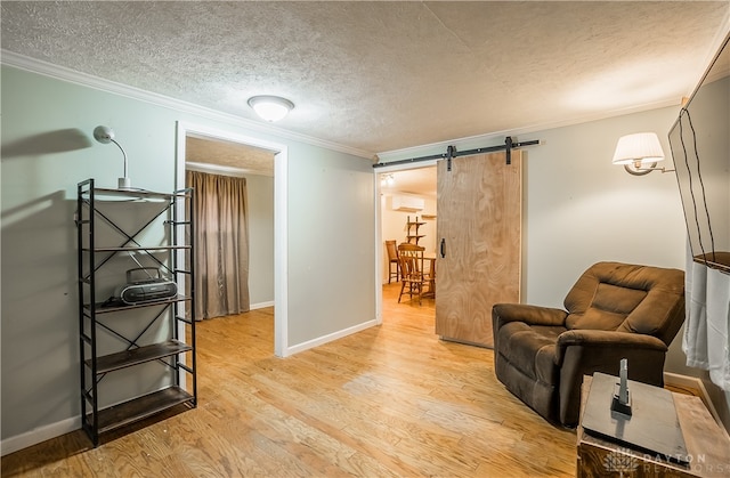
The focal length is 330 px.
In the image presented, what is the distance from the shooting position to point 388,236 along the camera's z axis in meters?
8.15

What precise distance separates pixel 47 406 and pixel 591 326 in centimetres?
364

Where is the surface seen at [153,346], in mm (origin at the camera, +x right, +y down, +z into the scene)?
(-1517, 769, 2379)

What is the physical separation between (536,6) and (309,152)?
8.22 feet

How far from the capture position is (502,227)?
3408 mm

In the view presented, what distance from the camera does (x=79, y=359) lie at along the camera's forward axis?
2111 millimetres

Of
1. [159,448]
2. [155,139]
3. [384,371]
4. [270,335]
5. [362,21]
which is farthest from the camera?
[270,335]

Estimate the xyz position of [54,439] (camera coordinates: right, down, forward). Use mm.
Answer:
(-1875, 1211, 2002)

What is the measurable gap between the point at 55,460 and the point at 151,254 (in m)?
1.26

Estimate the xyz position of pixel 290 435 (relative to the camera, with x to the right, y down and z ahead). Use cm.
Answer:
(-47, 122, 207)

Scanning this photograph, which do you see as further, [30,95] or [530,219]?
[530,219]

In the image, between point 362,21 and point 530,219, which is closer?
point 362,21

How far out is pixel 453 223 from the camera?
3.73 meters

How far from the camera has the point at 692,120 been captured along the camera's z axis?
55.9 inches

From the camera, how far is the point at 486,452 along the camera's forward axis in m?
1.89

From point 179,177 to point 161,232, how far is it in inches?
17.3

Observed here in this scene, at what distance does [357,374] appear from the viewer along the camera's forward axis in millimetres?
2938

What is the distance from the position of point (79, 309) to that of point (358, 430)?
76.1 inches

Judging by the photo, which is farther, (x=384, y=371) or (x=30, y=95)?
(x=384, y=371)

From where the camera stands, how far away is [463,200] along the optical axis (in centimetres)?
365

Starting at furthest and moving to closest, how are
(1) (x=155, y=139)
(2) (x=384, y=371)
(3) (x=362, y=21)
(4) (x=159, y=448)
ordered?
1. (2) (x=384, y=371)
2. (1) (x=155, y=139)
3. (4) (x=159, y=448)
4. (3) (x=362, y=21)

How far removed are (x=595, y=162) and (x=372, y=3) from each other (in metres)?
2.57

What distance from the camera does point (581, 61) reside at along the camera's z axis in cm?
200
